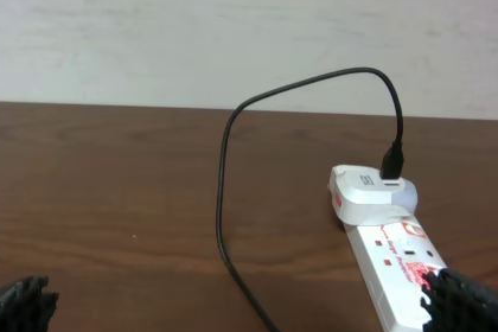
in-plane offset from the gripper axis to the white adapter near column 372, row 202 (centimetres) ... 12.3 to the right and 9.2 down
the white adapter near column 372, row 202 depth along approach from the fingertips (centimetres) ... 22.0
